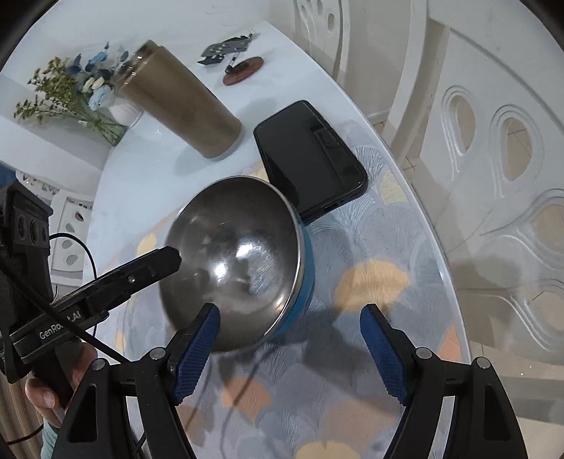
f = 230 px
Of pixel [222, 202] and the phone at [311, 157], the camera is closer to pixel [222, 202].
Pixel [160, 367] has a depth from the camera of 2.4 in.
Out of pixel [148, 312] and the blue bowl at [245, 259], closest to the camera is the blue bowl at [245, 259].
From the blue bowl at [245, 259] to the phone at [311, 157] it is 4.3 in.
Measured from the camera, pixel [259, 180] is 5.8 in away.
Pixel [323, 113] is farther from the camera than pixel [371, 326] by 5.6 in.
